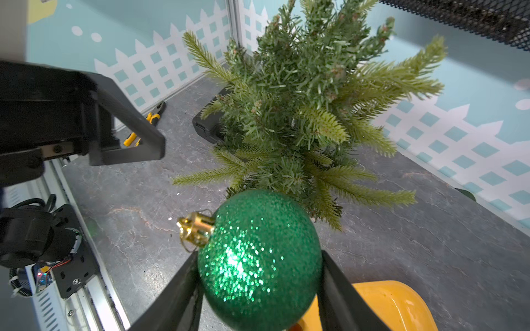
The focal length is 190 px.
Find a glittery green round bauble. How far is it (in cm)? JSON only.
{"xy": [260, 256], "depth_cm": 7.0}
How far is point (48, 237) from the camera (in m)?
0.36
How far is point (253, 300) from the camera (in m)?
0.07
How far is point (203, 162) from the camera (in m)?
0.52
